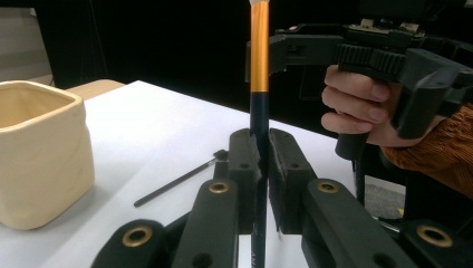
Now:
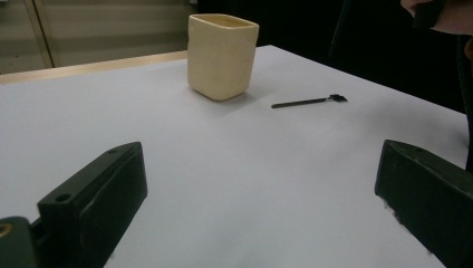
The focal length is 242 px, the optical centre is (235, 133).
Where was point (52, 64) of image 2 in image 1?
out of view
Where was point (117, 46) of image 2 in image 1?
out of view
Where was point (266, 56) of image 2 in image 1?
[131, 101]
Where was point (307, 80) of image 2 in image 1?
[185, 134]
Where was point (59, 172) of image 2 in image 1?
out of view
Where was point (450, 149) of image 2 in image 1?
hidden
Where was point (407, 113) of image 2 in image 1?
hidden
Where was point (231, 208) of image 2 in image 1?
out of view
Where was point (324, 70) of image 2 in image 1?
[205, 111]
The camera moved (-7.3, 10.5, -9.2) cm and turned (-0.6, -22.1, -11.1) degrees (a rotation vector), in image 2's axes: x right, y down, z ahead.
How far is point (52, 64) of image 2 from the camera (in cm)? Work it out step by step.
Match in image 1: out of view, so can't triangulate
Estimated depth ≈ 126.1 cm
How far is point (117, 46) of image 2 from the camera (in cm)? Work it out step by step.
Match in image 1: out of view, so can't triangulate
Estimated depth ≈ 145.7 cm
